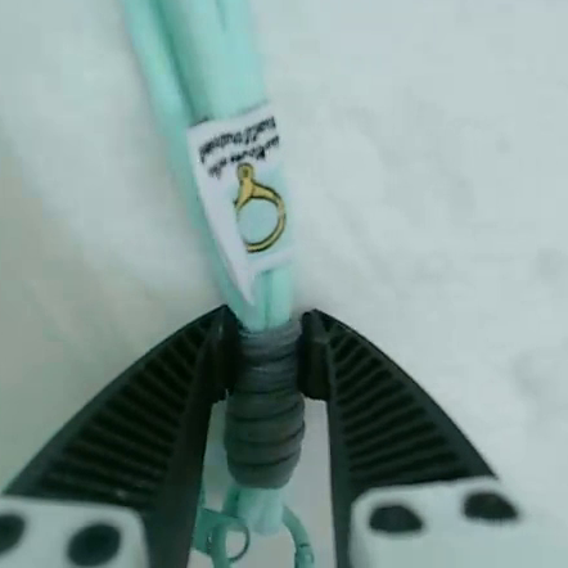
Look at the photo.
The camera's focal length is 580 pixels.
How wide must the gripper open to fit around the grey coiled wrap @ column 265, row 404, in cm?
1.6 cm

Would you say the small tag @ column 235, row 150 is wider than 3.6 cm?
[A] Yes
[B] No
[B]

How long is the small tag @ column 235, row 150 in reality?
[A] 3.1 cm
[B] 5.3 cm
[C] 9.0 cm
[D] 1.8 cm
[A]

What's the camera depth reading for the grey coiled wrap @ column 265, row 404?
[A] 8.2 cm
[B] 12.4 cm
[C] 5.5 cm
[B]

